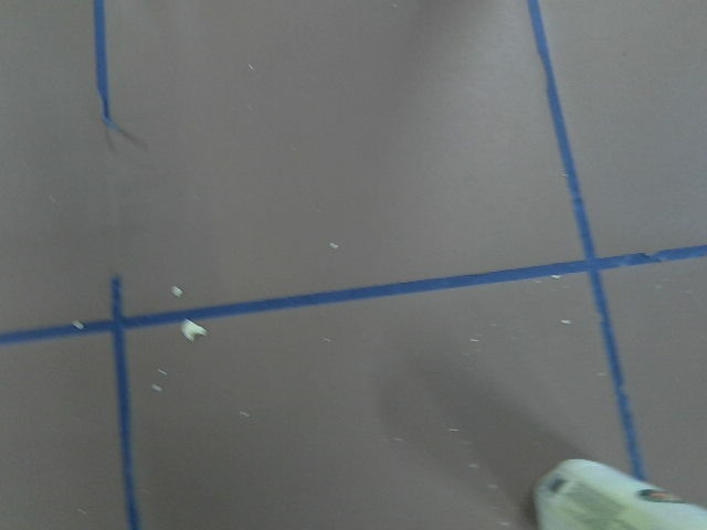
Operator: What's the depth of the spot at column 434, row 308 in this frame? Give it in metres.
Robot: Approximately 0.430 m.
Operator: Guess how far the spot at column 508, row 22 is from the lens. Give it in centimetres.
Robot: Somewhere near 47.1 cm.
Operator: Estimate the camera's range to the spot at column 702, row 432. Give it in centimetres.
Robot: Close to 41.6 cm.
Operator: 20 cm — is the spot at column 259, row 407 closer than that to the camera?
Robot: no
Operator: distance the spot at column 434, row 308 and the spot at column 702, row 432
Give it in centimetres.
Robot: Looks like 23.9 cm.
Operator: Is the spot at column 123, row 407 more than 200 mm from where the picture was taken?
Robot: yes
